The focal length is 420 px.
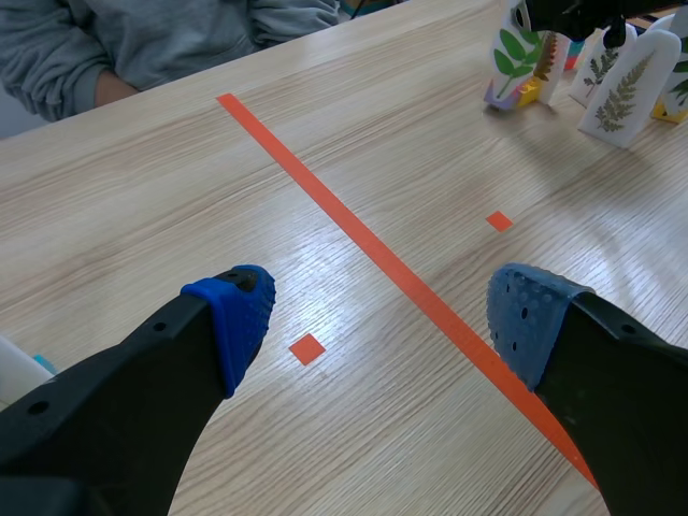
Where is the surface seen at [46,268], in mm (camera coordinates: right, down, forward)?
(-256, 1, 355)

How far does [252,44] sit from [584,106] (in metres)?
0.533

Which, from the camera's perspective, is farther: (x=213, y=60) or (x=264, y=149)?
(x=213, y=60)

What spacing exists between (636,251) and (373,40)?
43.4 centimetres

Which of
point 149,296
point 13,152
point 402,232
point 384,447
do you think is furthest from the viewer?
point 13,152

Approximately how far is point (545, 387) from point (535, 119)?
47.1cm

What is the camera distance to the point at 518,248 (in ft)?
1.253

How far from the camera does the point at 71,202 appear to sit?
39.8 centimetres

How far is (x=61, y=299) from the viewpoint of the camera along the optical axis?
33.8cm

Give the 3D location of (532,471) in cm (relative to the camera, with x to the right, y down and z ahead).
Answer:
(12.1, 13.4, 27.5)

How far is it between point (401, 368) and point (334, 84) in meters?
0.374

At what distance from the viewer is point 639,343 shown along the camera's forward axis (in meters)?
0.079

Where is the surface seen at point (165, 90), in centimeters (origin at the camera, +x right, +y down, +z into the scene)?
(-22.1, -21.3, 50.5)

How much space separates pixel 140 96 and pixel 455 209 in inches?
15.39

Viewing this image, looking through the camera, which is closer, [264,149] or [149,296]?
[149,296]

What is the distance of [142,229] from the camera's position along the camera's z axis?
382 millimetres

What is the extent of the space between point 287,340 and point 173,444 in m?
0.236

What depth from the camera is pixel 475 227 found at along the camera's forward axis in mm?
396

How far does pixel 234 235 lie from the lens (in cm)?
38.1

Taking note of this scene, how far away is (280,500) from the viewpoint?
0.261 m

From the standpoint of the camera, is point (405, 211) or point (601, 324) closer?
point (601, 324)

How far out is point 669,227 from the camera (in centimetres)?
40.3

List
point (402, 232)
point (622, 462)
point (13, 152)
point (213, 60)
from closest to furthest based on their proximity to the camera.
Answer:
1. point (622, 462)
2. point (402, 232)
3. point (13, 152)
4. point (213, 60)
